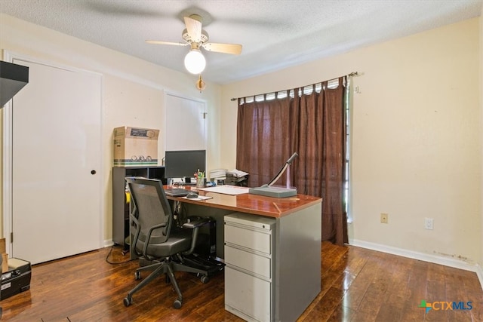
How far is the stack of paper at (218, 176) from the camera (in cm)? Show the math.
Edge pixels: (209, 174), (226, 174)
Actual span: about 29.2 cm
Span in the image = 226 - 209 = 17 px
Focal length: about 240 px
Depth = focal length * actual span / span in the image = 240 * 29.2 / 17 = 412.2 cm
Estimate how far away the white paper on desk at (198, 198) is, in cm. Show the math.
Edge pixels: (181, 198), (212, 198)
Actual span: about 26.2 cm
Span in the image = 212 - 181 = 31 px
Depth = focal length * actual span / span in the image = 240 * 26.2 / 31 = 202.8 cm
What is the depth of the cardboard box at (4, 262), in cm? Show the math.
Edge pixels: (4, 252), (4, 272)
Actual span: about 15.8 cm
Span in the image = 272 - 252 = 20 px
Depth = focal length * actual span / span in the image = 240 * 15.8 / 20 = 189.6 cm
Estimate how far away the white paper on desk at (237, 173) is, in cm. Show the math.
Edge pixels: (227, 171), (247, 175)
Actual span: about 34.5 cm
Span in the image = sqrt((247 - 227)^2 + (175 - 171)^2) = 20 px
Depth = focal length * actual span / span in the image = 240 * 34.5 / 20 = 414.0 cm
